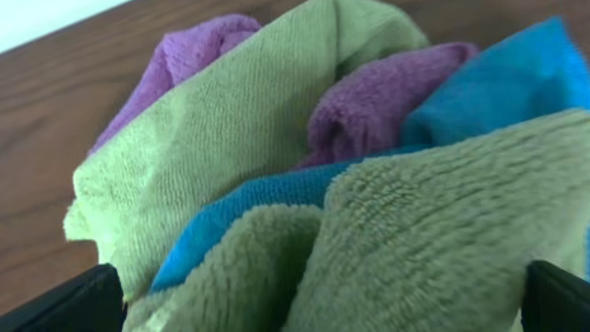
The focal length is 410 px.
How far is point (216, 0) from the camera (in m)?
0.280
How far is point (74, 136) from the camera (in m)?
0.259
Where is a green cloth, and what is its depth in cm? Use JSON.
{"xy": [218, 136], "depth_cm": 17.3}
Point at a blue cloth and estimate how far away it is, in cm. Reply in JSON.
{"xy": [525, 80], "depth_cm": 14.7}
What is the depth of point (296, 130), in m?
0.171
